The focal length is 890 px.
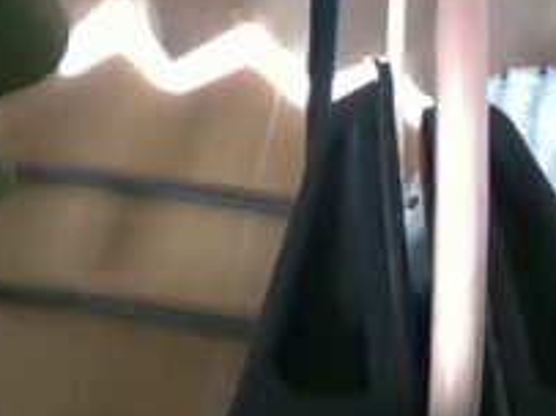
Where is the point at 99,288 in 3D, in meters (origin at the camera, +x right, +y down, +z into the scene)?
(-0.205, 0.093, 1.067)

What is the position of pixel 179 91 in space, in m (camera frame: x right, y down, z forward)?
(-0.123, -0.148, 1.138)

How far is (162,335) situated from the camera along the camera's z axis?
1.05m

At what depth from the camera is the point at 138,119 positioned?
3.696ft

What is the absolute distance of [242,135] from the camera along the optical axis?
1.12m

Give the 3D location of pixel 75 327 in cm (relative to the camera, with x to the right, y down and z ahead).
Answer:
(-23.0, 13.5, 105.5)

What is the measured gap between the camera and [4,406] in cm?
102.9

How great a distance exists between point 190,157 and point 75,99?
0.537 ft

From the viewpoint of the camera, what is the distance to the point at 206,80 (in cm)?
114.2

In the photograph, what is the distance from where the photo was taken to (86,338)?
3.451 feet

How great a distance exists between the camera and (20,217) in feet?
3.59

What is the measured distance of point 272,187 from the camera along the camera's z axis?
1.10 m

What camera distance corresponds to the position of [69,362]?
1044mm
